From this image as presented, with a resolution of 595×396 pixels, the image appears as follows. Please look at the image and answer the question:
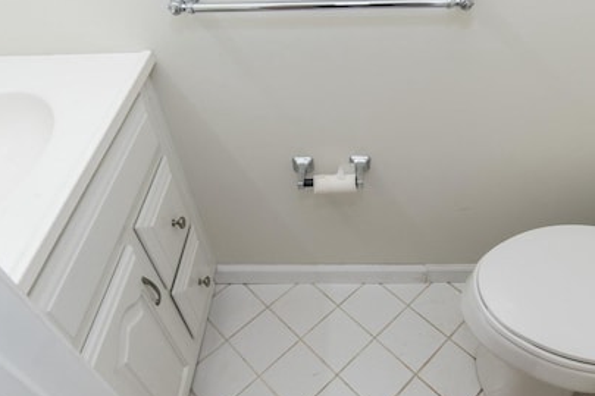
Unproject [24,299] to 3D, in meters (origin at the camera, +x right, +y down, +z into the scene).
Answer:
(-0.24, 0.09, 0.44)

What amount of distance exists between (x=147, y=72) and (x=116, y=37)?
3.9 inches

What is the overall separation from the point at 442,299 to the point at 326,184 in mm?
628

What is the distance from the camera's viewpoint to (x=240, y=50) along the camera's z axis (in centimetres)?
103

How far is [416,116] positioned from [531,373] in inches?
25.7

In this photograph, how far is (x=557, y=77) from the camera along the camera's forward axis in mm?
974

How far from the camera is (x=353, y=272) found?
1547 millimetres

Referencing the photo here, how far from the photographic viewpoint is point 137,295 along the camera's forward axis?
97cm

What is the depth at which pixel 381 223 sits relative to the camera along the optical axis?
139cm

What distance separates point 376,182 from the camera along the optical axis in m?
1.27

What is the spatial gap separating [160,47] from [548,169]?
1.02 meters

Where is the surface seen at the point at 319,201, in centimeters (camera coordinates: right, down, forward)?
(7, 1, 135)

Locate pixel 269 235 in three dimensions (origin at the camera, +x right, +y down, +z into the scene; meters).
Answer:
(-0.08, 0.12, 1.47)

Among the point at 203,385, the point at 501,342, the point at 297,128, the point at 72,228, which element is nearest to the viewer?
the point at 72,228

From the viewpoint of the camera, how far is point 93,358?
0.81 metres

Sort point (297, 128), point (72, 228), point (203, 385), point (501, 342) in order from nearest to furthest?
point (72, 228), point (501, 342), point (297, 128), point (203, 385)

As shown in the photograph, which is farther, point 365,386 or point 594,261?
point 365,386

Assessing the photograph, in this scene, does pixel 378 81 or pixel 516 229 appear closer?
pixel 378 81

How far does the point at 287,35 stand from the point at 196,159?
0.45m

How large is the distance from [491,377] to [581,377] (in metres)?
0.39

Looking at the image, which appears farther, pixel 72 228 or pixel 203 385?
pixel 203 385

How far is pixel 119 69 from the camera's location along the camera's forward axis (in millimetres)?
1026

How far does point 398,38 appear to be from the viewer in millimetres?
962
